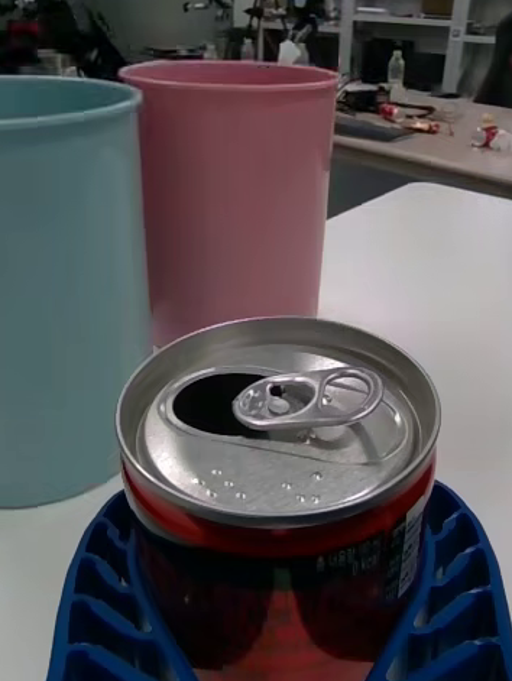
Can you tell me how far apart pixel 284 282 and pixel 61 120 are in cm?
22.1

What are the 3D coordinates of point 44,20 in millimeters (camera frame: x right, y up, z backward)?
(-220, 332, -577)

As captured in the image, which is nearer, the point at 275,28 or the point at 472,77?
the point at 472,77

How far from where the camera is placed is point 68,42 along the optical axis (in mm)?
586

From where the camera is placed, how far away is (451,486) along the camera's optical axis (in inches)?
14.14

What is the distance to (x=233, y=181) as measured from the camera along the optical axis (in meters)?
0.375

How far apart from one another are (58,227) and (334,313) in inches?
12.92

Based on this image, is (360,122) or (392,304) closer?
(392,304)

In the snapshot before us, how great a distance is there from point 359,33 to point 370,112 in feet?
18.794

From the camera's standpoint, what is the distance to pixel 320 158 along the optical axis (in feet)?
1.327

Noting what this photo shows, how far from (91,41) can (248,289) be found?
14.71 inches

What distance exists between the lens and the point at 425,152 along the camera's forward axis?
153.1 centimetres

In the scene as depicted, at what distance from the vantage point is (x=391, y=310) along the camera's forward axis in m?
0.556

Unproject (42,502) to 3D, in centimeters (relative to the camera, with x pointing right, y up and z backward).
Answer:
(-12.6, -9.5, -34.9)

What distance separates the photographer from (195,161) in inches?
14.58

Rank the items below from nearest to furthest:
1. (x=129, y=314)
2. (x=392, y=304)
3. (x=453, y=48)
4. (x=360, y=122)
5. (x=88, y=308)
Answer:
(x=88, y=308)
(x=129, y=314)
(x=392, y=304)
(x=360, y=122)
(x=453, y=48)

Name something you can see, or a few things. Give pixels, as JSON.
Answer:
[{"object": "aluminum can", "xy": [282, 515]}]

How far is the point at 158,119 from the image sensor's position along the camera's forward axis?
36.6 centimetres
